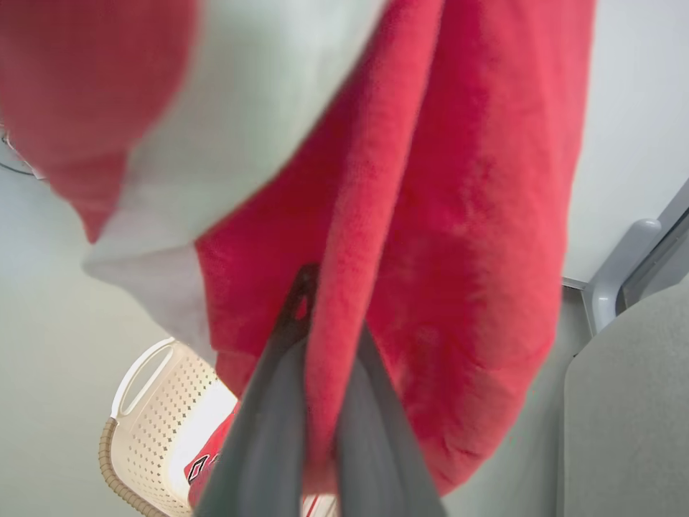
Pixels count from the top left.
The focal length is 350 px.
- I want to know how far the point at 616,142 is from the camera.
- It's about 500 mm away.
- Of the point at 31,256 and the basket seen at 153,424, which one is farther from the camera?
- I think the point at 31,256.
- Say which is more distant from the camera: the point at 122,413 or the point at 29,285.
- The point at 29,285 is more distant.
